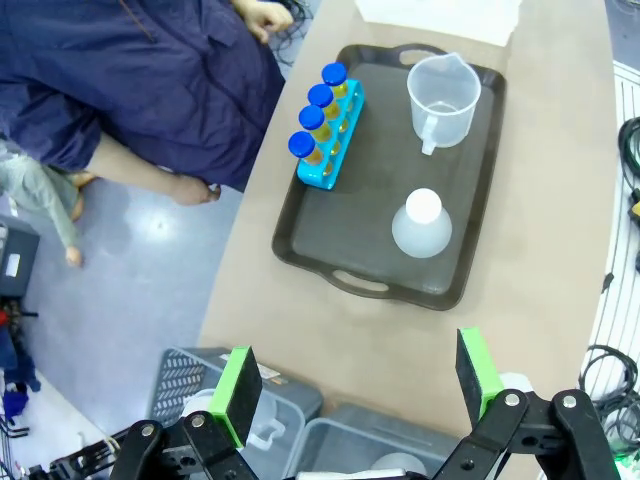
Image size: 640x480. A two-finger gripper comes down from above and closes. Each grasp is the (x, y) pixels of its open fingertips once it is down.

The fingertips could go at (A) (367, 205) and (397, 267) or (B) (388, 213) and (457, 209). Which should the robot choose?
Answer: B

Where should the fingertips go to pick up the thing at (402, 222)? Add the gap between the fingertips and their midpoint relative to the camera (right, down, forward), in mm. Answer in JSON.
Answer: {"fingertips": [[387, 218], [459, 216]], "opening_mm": 84, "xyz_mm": [116, -32, 406]}

